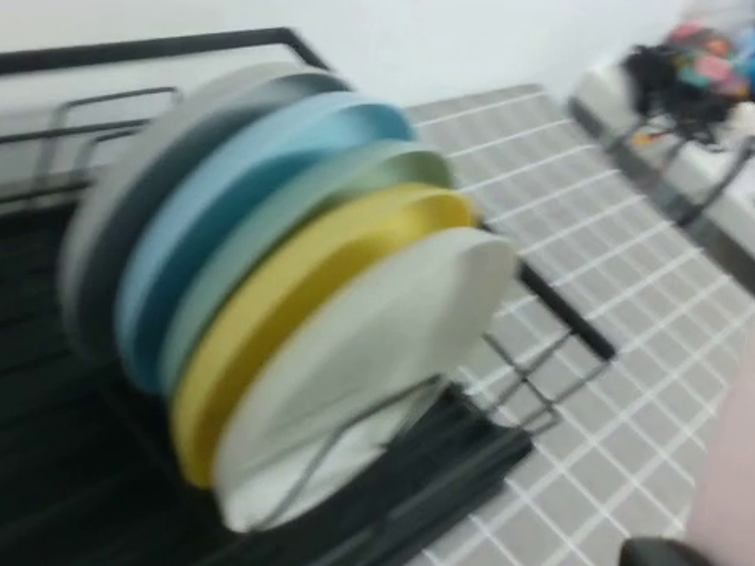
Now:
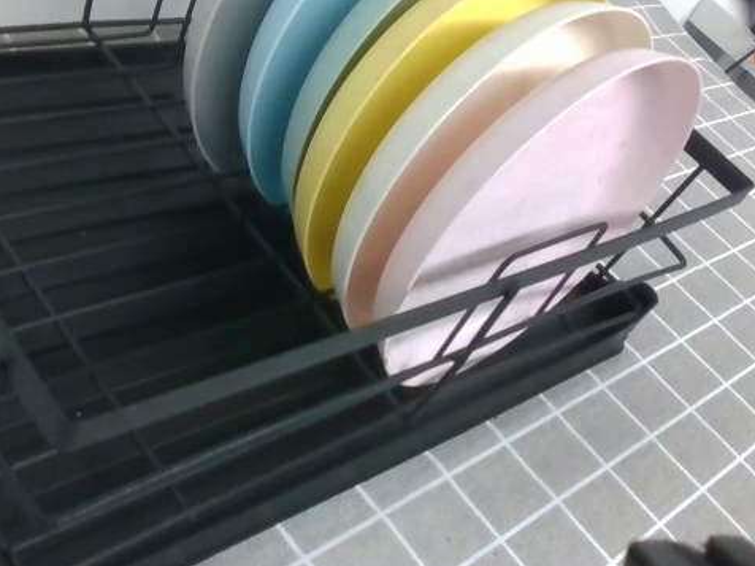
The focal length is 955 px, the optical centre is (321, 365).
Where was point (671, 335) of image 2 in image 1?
[553, 466]
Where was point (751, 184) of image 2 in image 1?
[611, 351]
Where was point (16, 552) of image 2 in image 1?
out of view
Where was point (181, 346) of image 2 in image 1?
[60, 565]
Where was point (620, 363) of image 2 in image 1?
[503, 503]
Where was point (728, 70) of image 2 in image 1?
[611, 149]
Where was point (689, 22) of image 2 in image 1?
[574, 100]
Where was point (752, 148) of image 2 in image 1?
[629, 242]
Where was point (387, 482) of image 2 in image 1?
out of view
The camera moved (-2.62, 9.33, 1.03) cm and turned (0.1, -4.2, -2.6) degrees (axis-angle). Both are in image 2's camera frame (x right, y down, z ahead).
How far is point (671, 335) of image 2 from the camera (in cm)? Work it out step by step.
Match in image 1: (553, 466)
Lens distortion: small
Without the rotation = (553, 466) rotated by (-0.1, 4.2, 2.6) degrees = (624, 482)
Disparity in y = 482 - 335 = 147 px
Pixels from centre = 482 - 365 = 117 px
Depth = (focal length * move down - pixels from centre * move ahead) / disparity = (955 * 9.33 - 117 * 1.03) / 147 = (8910.15 - 120.51) / 147 = 8789.64 / 147 = 59.8 cm
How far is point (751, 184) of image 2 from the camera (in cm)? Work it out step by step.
Match in image 1: (611, 351)
Lens distortion: small
Without the rotation = (611, 351) rotated by (-0.1, 4.2, 2.6) degrees = (690, 367)
Disparity in y = 367 - 184 = 183 px
Pixels from centre = 367 - 365 = 2 px
Depth = (focal length * move down - pixels from centre * move ahead) / disparity = (955 * 9.33 - 2 * 1.03) / 183 = (8910.15 - 2.06) / 183 = 8908.09 / 183 = 48.7 cm
